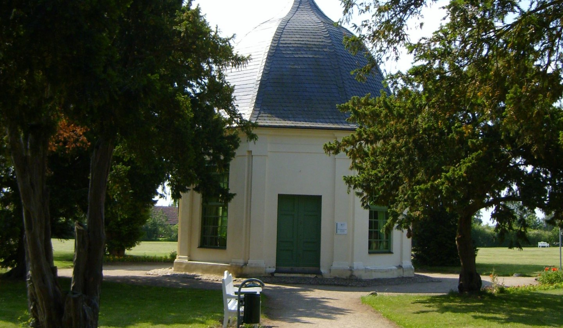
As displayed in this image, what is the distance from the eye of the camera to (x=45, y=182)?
7945mm

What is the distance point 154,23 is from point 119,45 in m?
0.61

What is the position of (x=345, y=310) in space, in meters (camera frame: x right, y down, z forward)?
(1.38, 3.15, 12.45)

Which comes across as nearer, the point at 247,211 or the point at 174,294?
the point at 174,294

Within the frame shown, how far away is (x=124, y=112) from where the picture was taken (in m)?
7.39

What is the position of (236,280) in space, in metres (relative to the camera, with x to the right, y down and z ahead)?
(-1.39, 3.56, 17.69)

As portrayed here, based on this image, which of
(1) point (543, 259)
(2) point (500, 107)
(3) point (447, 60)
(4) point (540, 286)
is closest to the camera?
(3) point (447, 60)

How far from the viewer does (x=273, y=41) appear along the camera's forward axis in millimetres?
21000

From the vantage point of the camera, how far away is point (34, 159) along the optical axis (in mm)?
7754

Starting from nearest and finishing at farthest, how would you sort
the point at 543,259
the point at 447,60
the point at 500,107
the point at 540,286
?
the point at 447,60, the point at 500,107, the point at 540,286, the point at 543,259

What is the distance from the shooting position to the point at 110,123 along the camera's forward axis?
7301mm

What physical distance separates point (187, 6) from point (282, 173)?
890 centimetres

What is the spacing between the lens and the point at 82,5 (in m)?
6.43

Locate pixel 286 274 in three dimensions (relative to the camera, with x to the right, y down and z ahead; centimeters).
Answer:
(17, 351, 1833)

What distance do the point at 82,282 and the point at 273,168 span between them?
11.0 metres

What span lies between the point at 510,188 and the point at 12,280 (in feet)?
43.4

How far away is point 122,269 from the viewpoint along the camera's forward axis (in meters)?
21.9

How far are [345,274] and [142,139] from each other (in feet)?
37.9

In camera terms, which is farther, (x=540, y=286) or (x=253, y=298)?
(x=540, y=286)

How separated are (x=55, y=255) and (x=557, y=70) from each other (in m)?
28.3

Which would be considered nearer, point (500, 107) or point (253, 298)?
point (253, 298)

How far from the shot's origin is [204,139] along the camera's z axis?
48.2ft

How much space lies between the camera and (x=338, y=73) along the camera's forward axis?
66.3 ft
